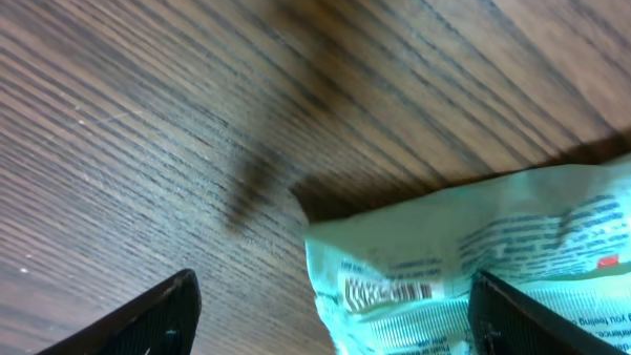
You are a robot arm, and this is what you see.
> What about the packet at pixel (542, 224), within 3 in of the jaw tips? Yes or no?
Yes.
